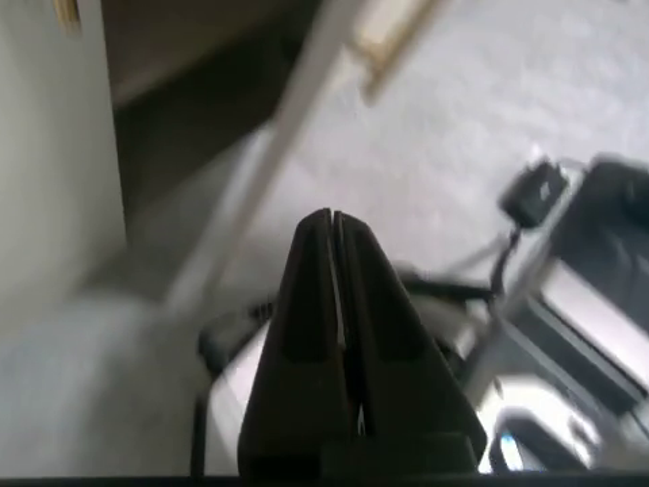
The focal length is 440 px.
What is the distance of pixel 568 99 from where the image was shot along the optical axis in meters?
1.316

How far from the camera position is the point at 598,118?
1.324 metres

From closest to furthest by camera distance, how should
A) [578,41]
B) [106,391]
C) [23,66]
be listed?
[23,66]
[106,391]
[578,41]

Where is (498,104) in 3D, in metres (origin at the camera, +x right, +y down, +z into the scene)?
(0.463, -0.370, 1.205)

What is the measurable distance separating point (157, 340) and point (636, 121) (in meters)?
1.485

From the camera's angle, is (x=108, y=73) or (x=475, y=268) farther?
(x=475, y=268)

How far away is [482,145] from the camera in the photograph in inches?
44.42

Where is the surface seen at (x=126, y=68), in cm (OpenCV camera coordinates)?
(-20.1, -17.8, 43.6)

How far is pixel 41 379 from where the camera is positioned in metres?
0.582

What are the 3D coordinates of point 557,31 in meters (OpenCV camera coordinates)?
(0.728, -0.663, 1.418)

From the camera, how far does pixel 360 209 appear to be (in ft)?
3.007

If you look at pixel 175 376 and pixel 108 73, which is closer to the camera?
pixel 108 73

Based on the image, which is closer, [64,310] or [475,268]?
[64,310]

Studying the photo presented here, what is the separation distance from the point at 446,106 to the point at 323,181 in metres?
0.447

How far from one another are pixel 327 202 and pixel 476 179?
41.3 cm

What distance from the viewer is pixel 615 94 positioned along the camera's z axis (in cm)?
139.7

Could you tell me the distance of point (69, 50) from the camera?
34.7cm

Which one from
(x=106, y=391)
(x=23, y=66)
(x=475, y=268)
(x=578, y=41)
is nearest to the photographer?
(x=23, y=66)

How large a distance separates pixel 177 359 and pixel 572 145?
3.807ft

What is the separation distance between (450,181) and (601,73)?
77.6cm

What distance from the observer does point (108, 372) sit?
0.623m

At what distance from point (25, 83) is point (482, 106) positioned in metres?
1.089

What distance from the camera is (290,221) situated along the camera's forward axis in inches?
32.94
